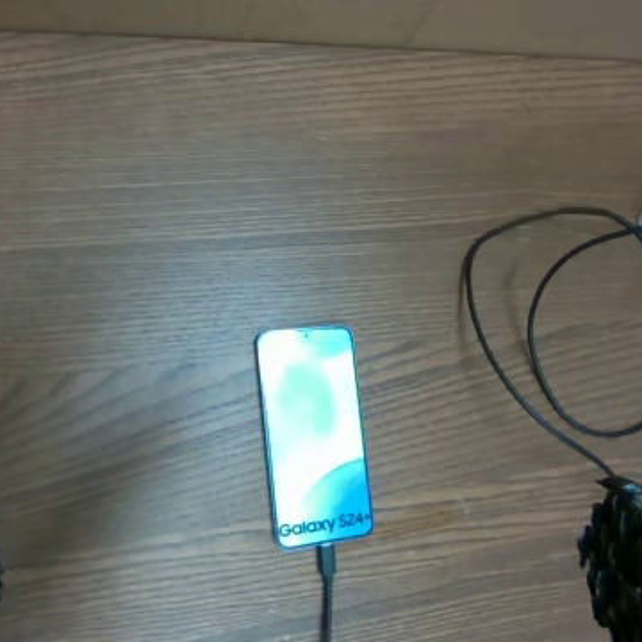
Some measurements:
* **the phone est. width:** 7.2 cm
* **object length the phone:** 15.8 cm
